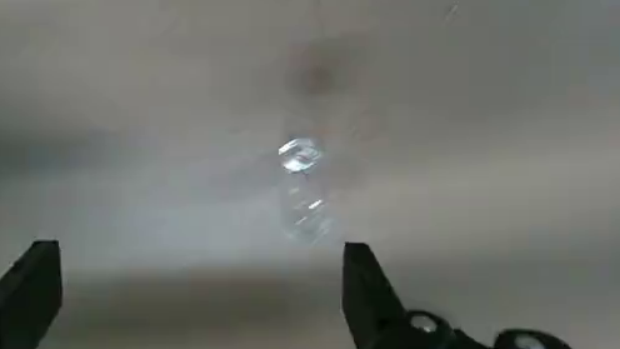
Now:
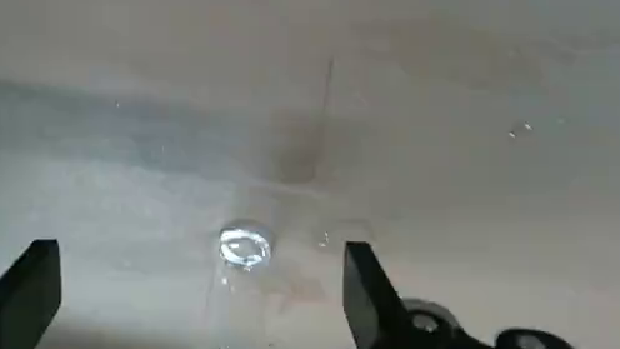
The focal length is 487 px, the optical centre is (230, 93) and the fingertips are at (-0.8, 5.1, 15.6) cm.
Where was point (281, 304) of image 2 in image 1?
[340, 197]
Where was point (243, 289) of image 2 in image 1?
[307, 192]
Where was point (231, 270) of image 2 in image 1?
[293, 178]
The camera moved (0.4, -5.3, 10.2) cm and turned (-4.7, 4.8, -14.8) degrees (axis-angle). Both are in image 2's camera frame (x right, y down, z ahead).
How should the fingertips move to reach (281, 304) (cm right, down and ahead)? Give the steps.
In image 1: (340, 197)
Lens distortion: small
Without the rotation = (340, 197) rotated by (4.7, -4.8, 14.8) degrees = (273, 174)
Parallax in y = 174 - 304 = -130 px
Pixels from centre = 174 - 93 = 81 px
Depth = (focal length * move down - pixels from centre * move ahead) / parallax = (487 * (-5.3) - 81 * 10.2) / (-130) = (-2581.1 - 826.2) / (-130) = -3407.3 / (-130) = 26.2 cm
Right of the camera ~ 2.8 cm
Down from the camera ~ 11.5 cm
From the fingertips = (right, down, depth) - fingertips = (2.8, 11.5, 26.2) - (-0.8, 5.1, 15.6) = (3.6, 6.4, 10.6) cm
Is that point where the fingertips would close? no
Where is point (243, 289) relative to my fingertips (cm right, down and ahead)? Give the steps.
In image 1: (307, 192)
Lens distortion: small
Without the rotation = (307, 192) rotated by (4.7, -4.8, 14.8) degrees = (243, 162)
Parallax in y = 162 - 289 = -127 px
Pixels from centre = 162 - 93 = 69 px
Depth = (focal length * move down - pixels from centre * move ahead) / parallax = (487 * (-5.3) - 69 * 10.2) / (-127) = (-2581.1 - 703.8) / (-127) = -3284.9 / (-127) = 25.9 cm
Right of the camera = (x - centre x) * depth / focal length = (243 - 230) * 25.9 / 487 = 0.7 cm
Down from the camera = (y - centre y) * depth / focal length = (289 - 93) * 25.9 / 487 = 10.4 cm
From the fingertips = (right, down, depth) - fingertips = (0.7, 10.4, 25.9) - (-0.8, 5.1, 15.6) = (1.5, 5.3, 10.3) cm
Is that point where the fingertips would close? no
